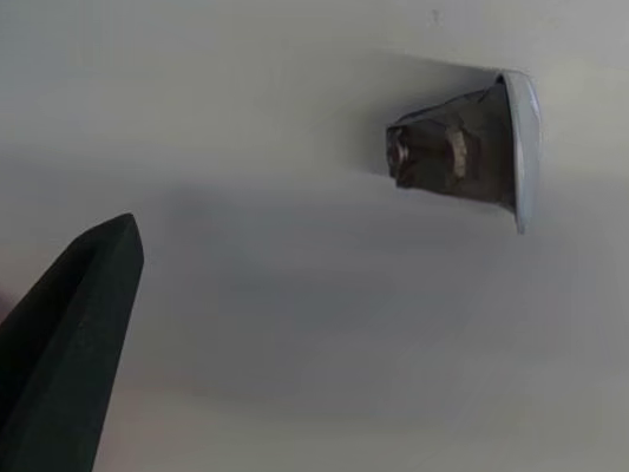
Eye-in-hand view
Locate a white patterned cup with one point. white patterned cup not visible
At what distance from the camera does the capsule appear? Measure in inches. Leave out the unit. 5.7
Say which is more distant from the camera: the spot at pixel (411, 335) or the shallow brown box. not visible
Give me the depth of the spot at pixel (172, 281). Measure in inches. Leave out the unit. 7.0
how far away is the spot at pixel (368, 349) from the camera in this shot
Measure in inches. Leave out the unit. 7.2
